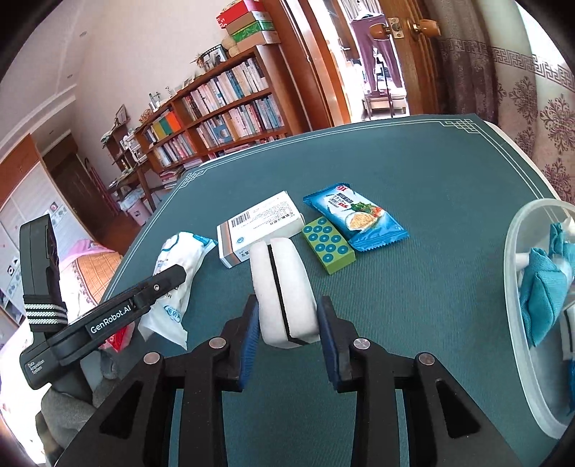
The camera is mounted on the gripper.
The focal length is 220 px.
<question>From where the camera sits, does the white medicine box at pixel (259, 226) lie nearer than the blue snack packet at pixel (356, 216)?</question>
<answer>no</answer>
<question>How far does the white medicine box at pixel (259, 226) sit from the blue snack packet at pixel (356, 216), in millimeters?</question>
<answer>107</answer>
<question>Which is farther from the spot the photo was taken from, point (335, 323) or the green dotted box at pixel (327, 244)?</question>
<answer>green dotted box at pixel (327, 244)</answer>
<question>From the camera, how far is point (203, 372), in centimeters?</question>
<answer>6.1</answer>
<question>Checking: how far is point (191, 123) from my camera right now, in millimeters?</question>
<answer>1337</answer>
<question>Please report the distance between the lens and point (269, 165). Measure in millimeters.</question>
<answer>397</answer>
